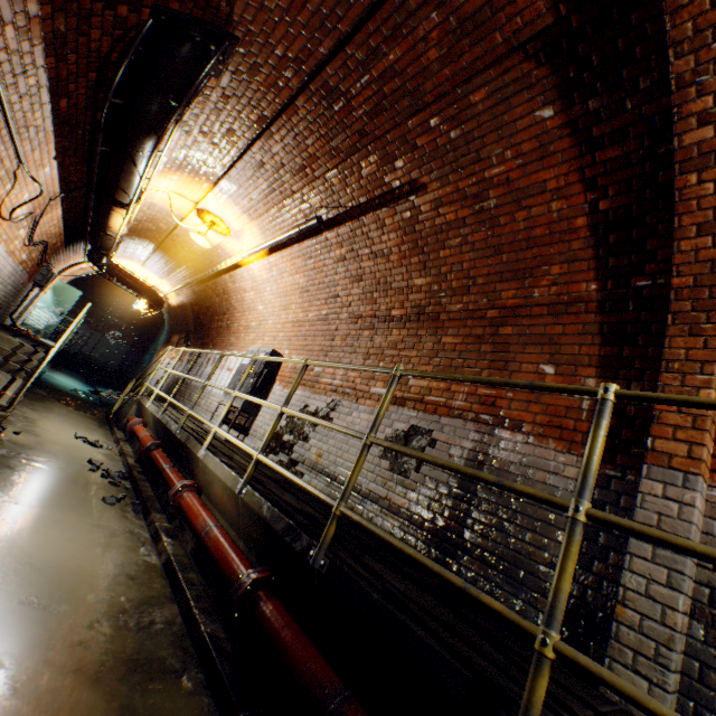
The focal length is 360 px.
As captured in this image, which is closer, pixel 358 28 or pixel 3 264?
pixel 358 28

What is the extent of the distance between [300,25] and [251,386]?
530cm

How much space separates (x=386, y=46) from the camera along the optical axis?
306 cm

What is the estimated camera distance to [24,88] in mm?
3229

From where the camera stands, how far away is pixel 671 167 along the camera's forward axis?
8.40 feet

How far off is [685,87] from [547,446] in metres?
2.54

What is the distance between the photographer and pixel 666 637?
1852 millimetres

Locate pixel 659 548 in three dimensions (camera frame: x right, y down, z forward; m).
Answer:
(1.71, 1.08, 2.03)

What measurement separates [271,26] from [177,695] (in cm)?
506

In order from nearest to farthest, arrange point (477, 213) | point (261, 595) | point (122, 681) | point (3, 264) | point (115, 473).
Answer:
point (122, 681), point (261, 595), point (477, 213), point (115, 473), point (3, 264)

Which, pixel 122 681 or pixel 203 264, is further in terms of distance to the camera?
pixel 203 264

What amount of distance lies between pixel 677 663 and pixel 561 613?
4.32 feet

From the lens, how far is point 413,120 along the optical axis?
3.66 meters

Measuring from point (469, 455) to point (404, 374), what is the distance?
56.2 inches

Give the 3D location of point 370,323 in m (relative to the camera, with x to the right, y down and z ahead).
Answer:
(0.19, -0.50, 5.30)

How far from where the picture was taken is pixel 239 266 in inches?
341

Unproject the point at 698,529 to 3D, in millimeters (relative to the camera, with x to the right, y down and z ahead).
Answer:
(1970, 993, 2070)

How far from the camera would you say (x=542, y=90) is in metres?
2.87

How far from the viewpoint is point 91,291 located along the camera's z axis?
19.2 meters

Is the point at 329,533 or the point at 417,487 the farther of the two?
the point at 417,487

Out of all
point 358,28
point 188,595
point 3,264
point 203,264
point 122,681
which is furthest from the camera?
point 203,264

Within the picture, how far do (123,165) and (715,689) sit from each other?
22.0 ft

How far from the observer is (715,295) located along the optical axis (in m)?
2.29
